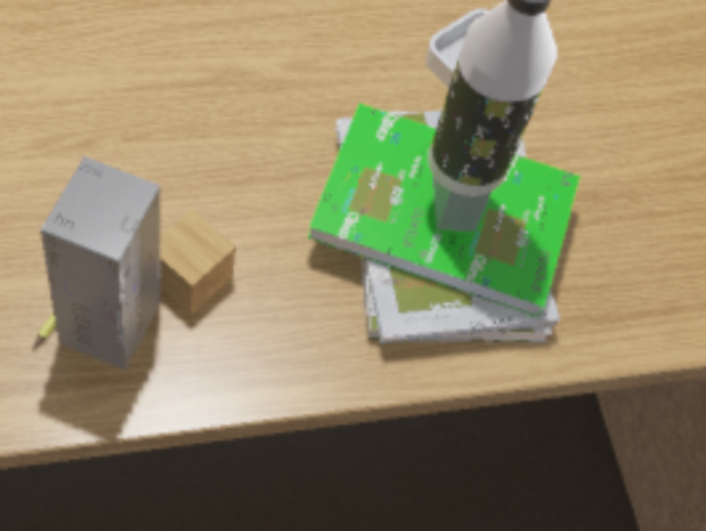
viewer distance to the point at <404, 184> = 110.8 cm
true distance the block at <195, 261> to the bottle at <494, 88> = 29.3 cm
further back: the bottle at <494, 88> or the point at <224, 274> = the point at <224, 274>
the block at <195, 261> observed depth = 104.0 cm
